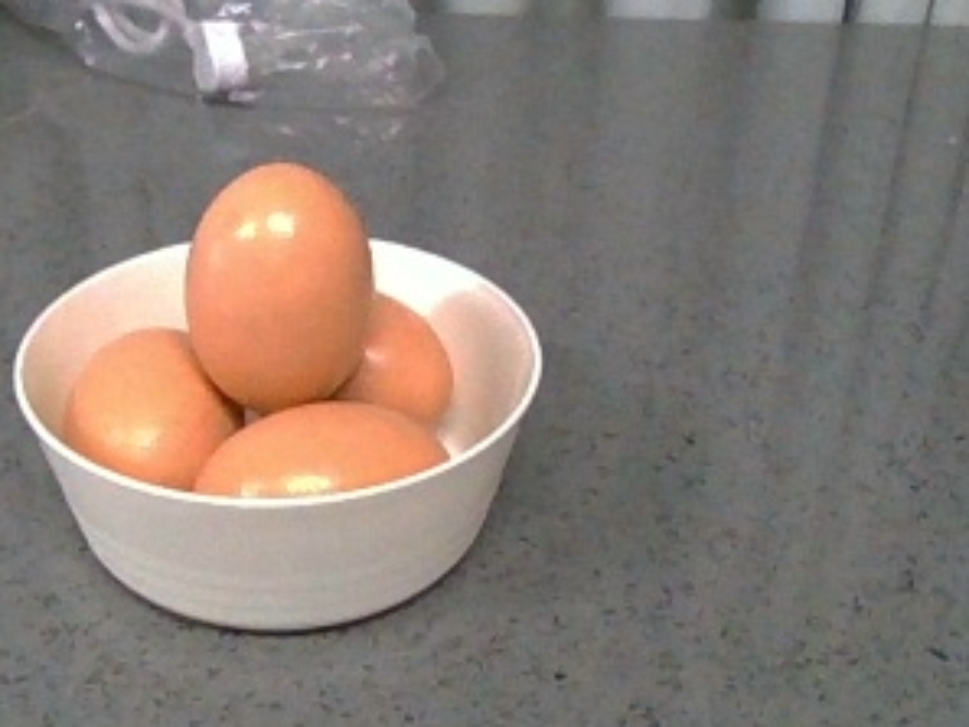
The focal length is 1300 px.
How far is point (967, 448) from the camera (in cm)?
34.7
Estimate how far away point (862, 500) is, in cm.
32.7
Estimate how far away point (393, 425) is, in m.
0.284
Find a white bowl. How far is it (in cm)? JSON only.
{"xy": [275, 565], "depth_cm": 26.2}
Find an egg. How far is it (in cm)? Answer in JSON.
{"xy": [282, 262], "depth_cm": 27.8}
